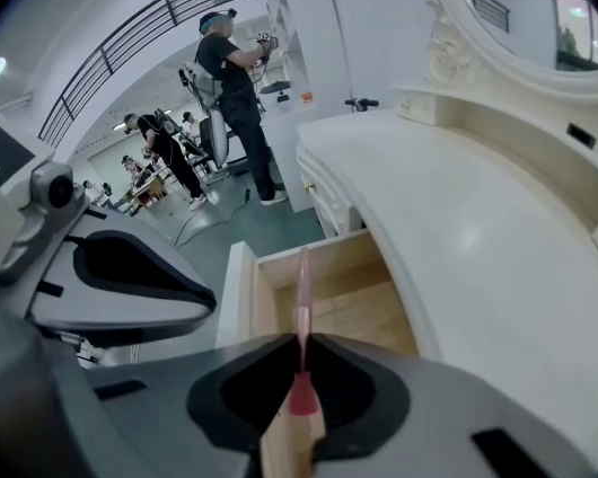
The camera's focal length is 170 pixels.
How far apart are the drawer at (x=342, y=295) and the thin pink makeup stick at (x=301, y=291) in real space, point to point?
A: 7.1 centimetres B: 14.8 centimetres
B
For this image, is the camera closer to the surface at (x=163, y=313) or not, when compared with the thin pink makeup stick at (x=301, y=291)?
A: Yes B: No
A
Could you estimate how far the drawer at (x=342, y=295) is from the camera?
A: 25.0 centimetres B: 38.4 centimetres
A
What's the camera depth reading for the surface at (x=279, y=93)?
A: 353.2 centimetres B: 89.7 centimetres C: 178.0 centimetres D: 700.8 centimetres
C
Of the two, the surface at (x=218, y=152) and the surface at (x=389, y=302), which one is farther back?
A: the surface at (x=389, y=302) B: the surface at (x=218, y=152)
B
